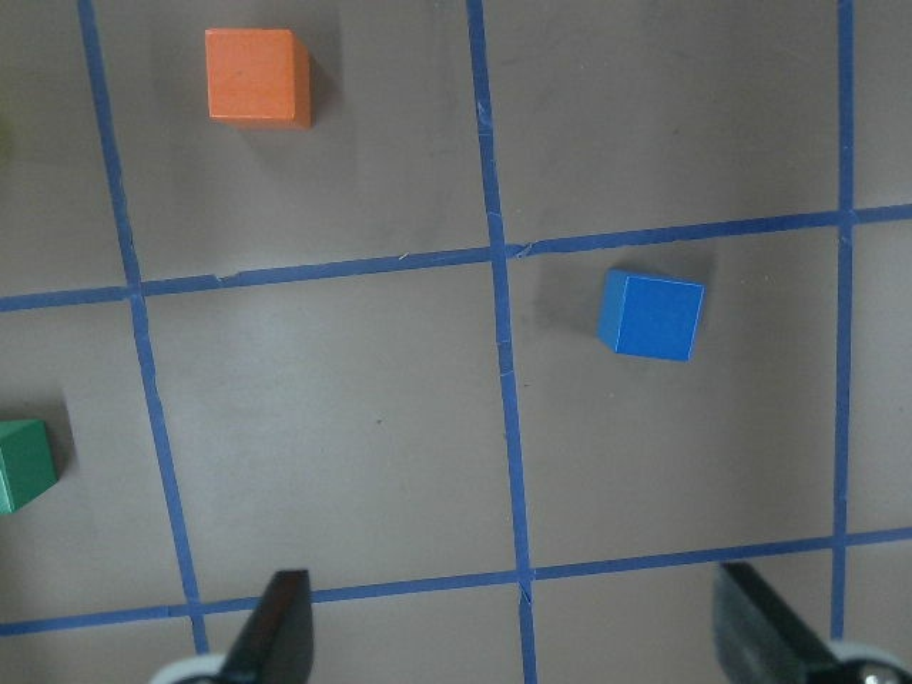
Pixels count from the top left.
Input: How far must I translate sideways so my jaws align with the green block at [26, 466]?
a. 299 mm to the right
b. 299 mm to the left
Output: b. 299 mm to the left
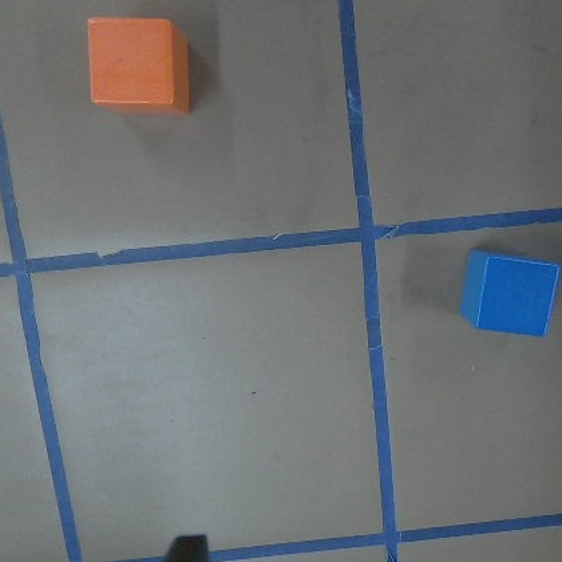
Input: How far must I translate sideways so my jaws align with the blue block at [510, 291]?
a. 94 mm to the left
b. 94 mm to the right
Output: b. 94 mm to the right
